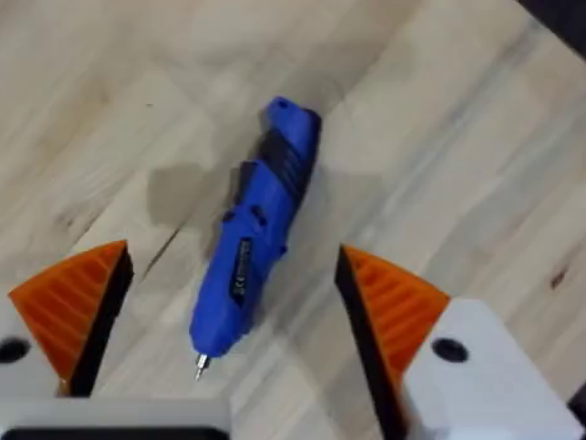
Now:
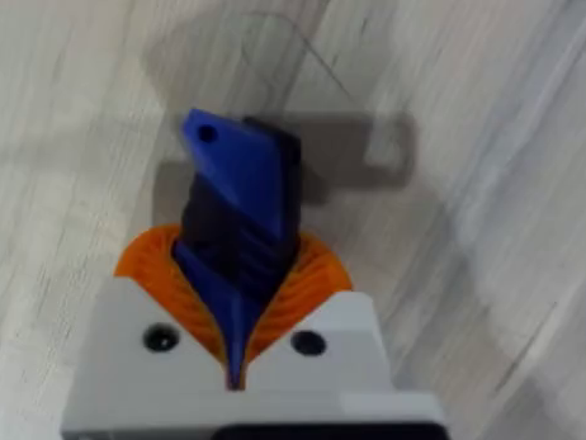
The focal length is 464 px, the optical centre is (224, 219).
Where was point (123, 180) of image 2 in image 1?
[231, 132]
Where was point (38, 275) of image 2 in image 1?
[157, 169]
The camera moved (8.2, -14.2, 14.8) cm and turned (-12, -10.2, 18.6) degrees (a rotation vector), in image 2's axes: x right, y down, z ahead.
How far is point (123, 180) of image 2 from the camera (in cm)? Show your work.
Same point in image 1: (231, 132)
Lens distortion: small
With the camera's turn undone = (231, 132) rotated by (12, 10.2, -18.6) degrees = (269, 14)
Parallax in y = 14 - 180 = -166 px
Pixels from centre = 14 - 219 = -205 px
Depth = (focal length * move down - pixels from centre * move ahead) / parallax = (464 * (-14.2) - (-205) * 14.8) / (-166) = (-6588.8 - (-3034)) / (-166) = -3554.8 / (-166) = 21.4 cm
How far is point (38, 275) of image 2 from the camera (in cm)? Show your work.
Same point in image 1: (157, 169)
Lens distortion: small
With the camera's turn undone = (157, 169) rotated by (12, 10.2, -18.6) degrees = (209, 81)
Parallax in y = 81 - 275 = -194 px
Pixels from centre = 81 - 219 = -138 px
Depth = (focal length * move down - pixels from centre * move ahead) / parallax = (464 * (-14.2) - (-138) * 14.8) / (-194) = (-6588.8 - (-2042.4)) / (-194) = -4546.4 / (-194) = 23.4 cm
